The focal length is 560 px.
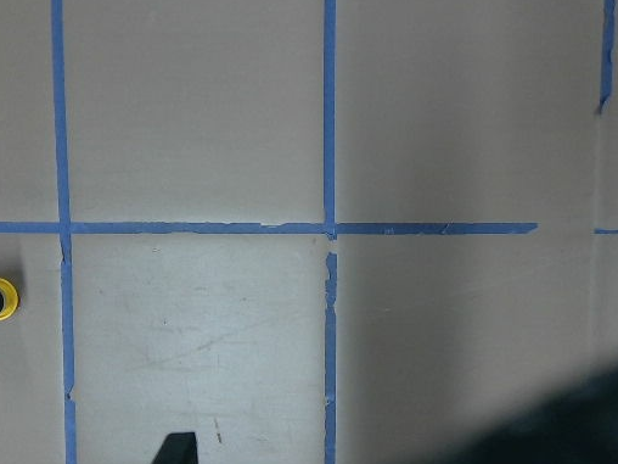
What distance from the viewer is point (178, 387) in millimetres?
523

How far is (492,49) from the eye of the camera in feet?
1.628

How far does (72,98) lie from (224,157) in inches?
5.72

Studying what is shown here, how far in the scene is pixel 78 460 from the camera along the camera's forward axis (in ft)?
1.741

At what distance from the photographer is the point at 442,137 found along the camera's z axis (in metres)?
0.502

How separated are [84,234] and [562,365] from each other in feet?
1.487

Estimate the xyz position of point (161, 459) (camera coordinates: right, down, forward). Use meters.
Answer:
(-0.035, 0.054, 0.134)

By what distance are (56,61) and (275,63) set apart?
0.639 ft

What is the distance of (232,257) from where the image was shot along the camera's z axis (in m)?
0.514

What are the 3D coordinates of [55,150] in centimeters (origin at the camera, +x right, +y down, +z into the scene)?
(-22.8, -7.3, 51.3)

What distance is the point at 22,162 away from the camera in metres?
0.514

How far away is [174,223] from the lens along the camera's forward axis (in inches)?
20.24

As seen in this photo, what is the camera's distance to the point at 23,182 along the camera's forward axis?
515mm

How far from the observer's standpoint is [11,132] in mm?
513

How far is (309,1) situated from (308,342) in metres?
0.304

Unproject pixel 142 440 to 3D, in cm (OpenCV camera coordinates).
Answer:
(-15.5, 19.4, 52.8)

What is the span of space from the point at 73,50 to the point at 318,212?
0.260 metres

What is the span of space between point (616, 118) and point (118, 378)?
50.8 centimetres
